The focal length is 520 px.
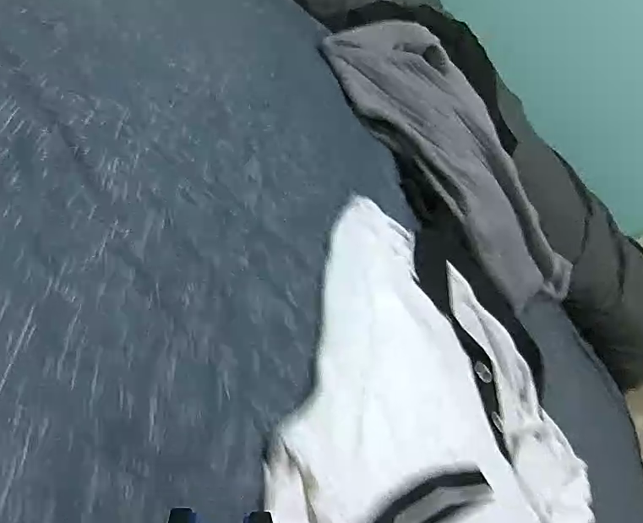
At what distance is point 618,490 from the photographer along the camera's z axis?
2.555 ft

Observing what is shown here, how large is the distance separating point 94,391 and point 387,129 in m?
0.515

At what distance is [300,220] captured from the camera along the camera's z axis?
0.318 m

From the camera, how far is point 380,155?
562mm

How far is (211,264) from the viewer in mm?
228

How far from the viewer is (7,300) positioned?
138 millimetres

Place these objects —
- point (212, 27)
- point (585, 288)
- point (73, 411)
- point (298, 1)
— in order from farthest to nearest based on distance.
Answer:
point (585, 288), point (298, 1), point (212, 27), point (73, 411)

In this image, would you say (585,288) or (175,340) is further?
(585,288)

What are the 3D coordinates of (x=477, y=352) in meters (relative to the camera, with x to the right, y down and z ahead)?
(0.130, 0.069, 0.414)

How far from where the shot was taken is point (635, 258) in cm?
106.7

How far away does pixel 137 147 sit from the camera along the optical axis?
0.767ft

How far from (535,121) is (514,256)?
26.61 inches

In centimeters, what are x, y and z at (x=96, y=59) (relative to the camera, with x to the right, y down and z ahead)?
(-11.4, -11.7, 25.5)

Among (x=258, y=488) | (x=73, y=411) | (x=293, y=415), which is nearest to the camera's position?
(x=73, y=411)

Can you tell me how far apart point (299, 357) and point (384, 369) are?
0.060 meters

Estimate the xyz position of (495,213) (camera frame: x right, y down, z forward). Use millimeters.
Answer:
(219, -68, 636)

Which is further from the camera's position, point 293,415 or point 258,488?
point 293,415

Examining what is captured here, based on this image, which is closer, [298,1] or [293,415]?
[293,415]

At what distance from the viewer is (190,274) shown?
0.697 ft

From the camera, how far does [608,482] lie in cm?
74.1

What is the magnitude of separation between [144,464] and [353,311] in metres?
0.162

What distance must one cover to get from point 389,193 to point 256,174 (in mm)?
223

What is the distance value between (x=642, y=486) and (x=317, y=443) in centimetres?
108.6
